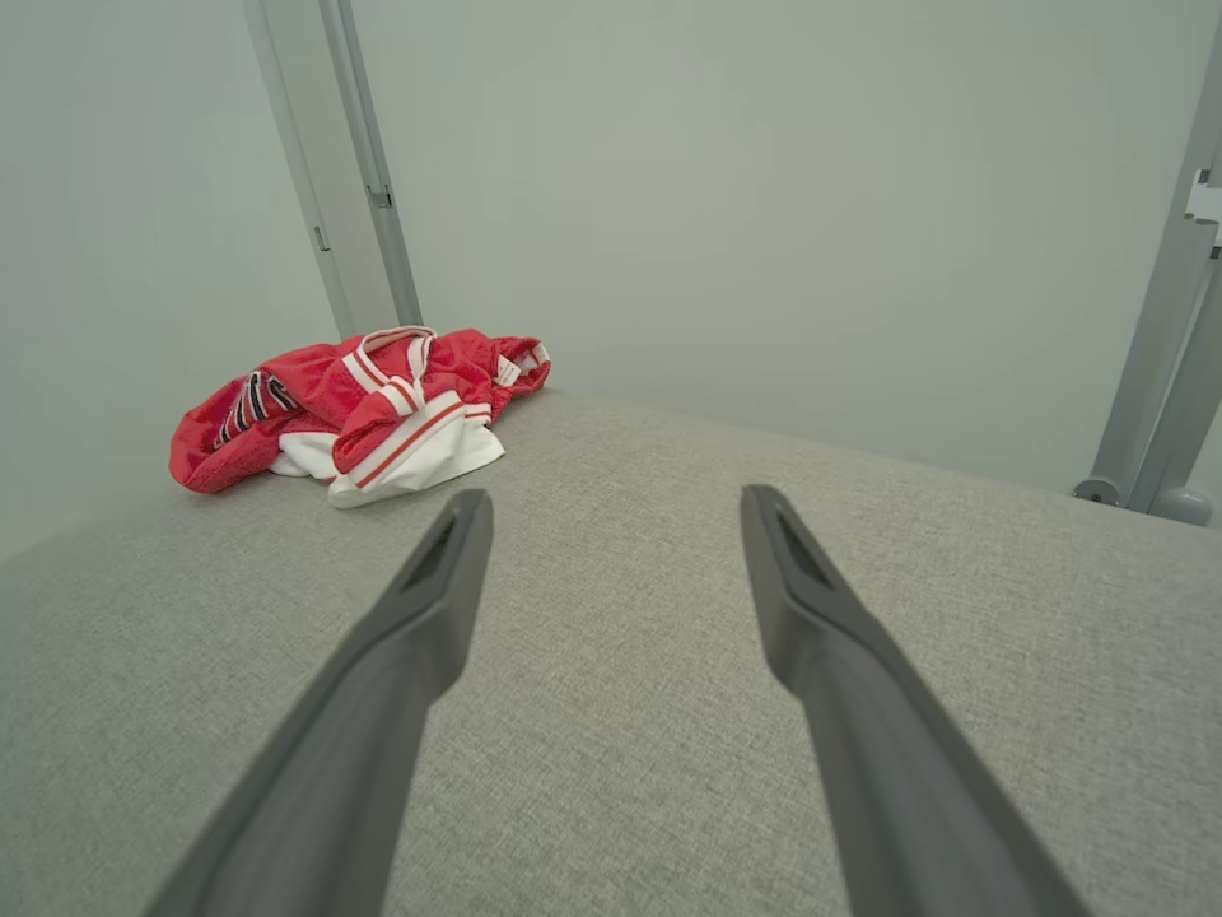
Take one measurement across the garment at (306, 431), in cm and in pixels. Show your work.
Real size ≈ 28.6 cm
Edge pixels: (171, 460), (544, 380)
Size in the image = sqrt((544 - 171)^2 + (460 - 380)^2) = 381 px
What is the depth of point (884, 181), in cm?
57.6
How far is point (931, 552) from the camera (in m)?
0.305
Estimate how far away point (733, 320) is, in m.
0.733
